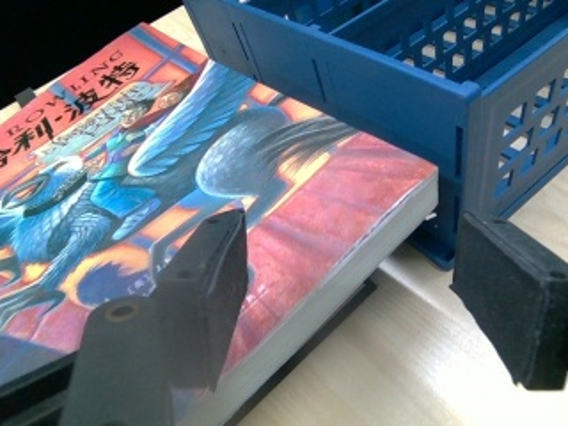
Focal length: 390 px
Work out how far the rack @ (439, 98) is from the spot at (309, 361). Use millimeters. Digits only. 123
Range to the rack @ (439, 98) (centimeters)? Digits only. 12.3
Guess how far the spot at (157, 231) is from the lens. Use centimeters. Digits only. 15.1
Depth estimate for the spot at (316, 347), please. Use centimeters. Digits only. 17.7
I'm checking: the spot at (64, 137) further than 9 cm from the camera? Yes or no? Yes
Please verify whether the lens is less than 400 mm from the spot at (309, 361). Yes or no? Yes
